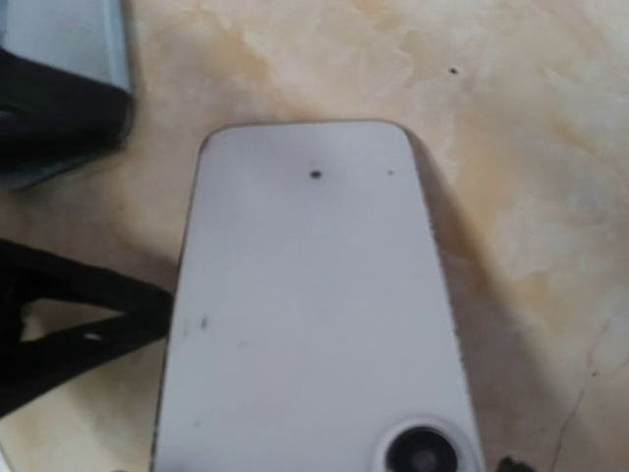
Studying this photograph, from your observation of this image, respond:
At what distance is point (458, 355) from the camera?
111mm

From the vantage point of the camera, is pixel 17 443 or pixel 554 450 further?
pixel 17 443

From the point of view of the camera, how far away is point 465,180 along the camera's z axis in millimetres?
167

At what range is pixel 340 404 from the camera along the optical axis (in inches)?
4.12

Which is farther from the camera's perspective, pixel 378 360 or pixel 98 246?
pixel 98 246

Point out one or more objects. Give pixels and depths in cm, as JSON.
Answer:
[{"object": "phone", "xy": [314, 315], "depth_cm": 12.0}]

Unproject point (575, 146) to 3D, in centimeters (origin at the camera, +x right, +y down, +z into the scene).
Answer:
(9.3, -3.2, 16.1)

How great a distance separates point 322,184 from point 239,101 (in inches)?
2.47

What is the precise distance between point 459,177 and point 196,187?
88 millimetres

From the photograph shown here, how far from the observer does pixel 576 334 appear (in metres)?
0.149

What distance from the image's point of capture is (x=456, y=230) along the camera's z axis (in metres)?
0.164

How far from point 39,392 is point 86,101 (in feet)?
0.305

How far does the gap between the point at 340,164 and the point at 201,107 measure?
0.071 m

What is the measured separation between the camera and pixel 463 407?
0.334ft

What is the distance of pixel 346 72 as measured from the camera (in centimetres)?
18.4

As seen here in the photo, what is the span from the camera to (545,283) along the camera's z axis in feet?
0.507

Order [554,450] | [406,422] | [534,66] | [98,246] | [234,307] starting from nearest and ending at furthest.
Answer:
[406,422]
[234,307]
[554,450]
[534,66]
[98,246]

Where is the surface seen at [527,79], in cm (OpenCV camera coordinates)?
(7.9, -5.7, 17.0)
